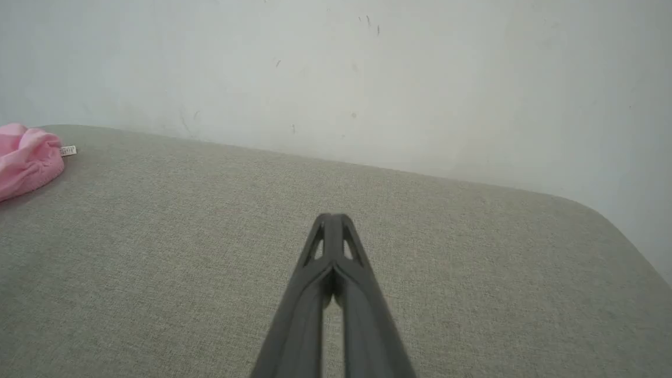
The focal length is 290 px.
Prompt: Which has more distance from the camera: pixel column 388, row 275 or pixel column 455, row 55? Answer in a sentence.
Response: Of pixel column 455, row 55 and pixel column 388, row 275, the more remote from the camera is pixel column 455, row 55.

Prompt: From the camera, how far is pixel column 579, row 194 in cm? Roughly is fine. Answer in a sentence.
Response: Relative to the camera, pixel column 579, row 194 sits at a depth of 56 cm.

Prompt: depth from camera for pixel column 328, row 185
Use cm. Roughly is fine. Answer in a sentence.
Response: The range from the camera to pixel column 328, row 185 is 40 cm.

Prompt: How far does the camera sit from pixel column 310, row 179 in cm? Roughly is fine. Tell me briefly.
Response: Pixel column 310, row 179 is at a depth of 42 cm.

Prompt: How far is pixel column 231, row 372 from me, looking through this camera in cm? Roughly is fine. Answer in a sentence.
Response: From the lens, pixel column 231, row 372 is about 21 cm away.

